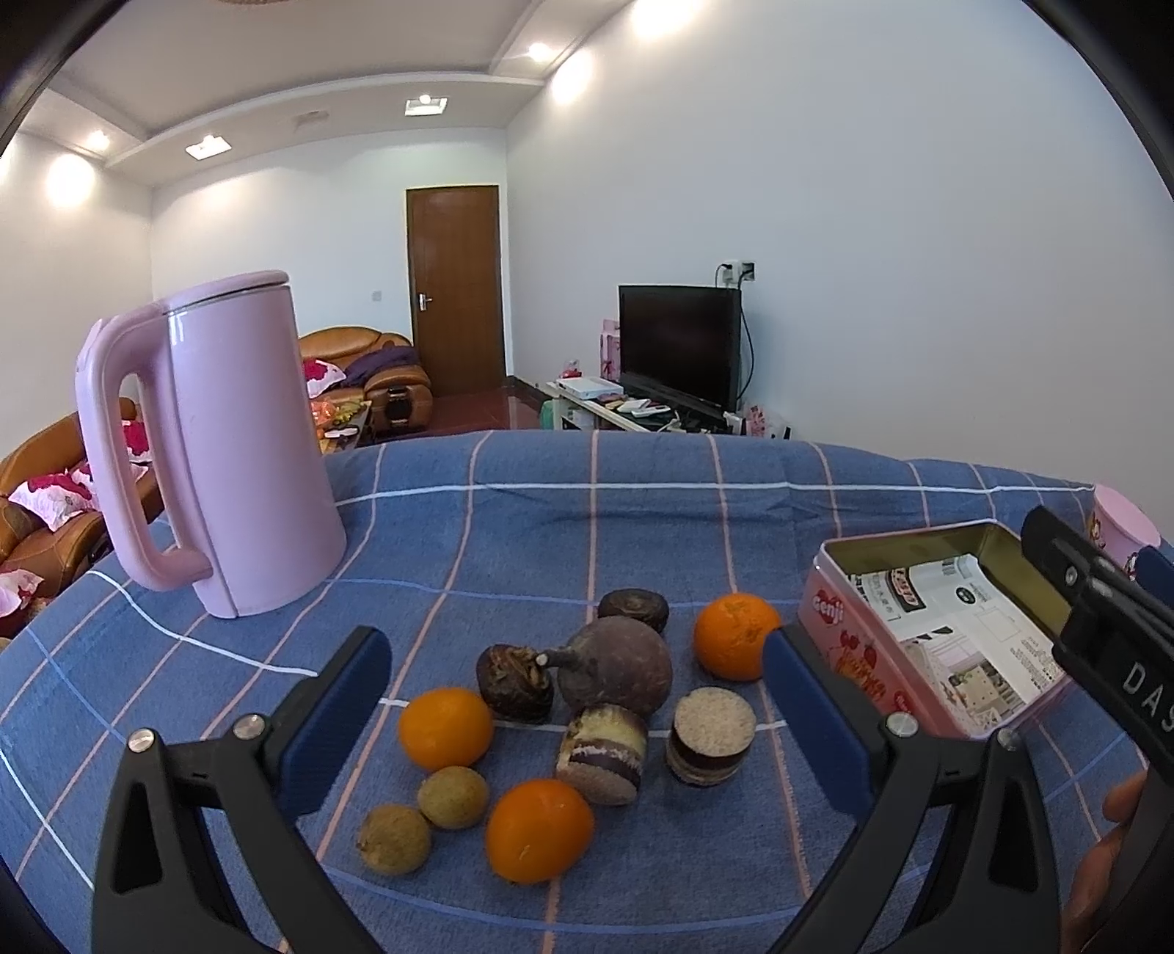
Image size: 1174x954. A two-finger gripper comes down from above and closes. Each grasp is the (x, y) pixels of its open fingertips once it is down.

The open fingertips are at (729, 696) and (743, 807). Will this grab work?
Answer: Yes

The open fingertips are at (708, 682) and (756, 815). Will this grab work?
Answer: Yes

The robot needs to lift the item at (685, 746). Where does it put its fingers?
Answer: [[695, 831], [707, 680]]

